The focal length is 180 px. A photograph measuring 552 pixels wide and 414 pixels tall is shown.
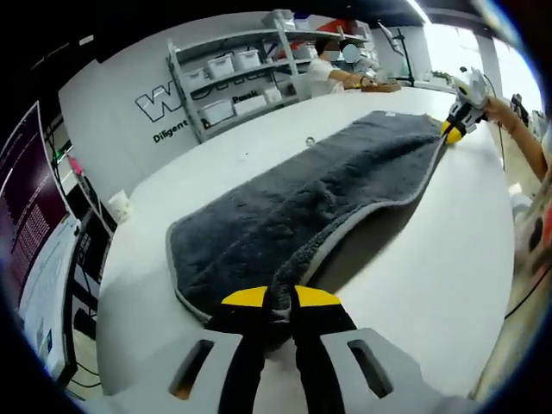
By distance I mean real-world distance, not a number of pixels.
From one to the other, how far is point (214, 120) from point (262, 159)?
2048 mm

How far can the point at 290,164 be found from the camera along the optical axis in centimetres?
34.2

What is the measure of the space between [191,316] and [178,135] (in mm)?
2630

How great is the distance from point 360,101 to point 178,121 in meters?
2.328

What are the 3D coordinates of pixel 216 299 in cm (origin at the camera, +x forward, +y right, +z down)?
(14.6, -5.8, 8.5)

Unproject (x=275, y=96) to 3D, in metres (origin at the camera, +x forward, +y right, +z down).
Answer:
(2.363, -0.061, -1.646)

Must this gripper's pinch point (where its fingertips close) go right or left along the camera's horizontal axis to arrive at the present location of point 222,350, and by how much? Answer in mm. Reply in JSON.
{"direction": "left", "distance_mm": 19}

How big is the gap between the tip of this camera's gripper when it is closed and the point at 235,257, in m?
0.075

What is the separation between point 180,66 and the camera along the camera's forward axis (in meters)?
1.696

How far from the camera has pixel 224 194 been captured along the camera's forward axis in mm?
323

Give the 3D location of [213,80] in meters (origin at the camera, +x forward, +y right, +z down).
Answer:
(1.614, -0.751, -1.434)

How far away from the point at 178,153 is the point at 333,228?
267.6 centimetres

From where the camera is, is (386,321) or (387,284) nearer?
(386,321)

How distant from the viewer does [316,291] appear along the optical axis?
0.321 ft

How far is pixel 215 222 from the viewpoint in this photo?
0.251 m

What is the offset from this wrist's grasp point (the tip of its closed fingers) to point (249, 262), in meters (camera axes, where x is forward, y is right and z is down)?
(0.051, -0.027, 0.005)

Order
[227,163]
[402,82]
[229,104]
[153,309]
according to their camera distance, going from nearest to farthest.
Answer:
[153,309] → [227,163] → [402,82] → [229,104]

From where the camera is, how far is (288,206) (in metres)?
0.212

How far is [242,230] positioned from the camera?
0.217 metres

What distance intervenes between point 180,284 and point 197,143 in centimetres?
261.2

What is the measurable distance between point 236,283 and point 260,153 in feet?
1.219

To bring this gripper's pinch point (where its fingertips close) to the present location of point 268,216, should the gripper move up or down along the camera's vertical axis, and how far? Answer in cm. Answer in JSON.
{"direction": "up", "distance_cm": 4.0}

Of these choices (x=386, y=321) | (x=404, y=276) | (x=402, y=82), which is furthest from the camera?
(x=402, y=82)

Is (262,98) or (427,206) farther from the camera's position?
(262,98)

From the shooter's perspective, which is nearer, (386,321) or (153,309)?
(386,321)

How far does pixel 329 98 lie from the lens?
1025 millimetres

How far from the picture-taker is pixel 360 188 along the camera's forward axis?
0.711ft
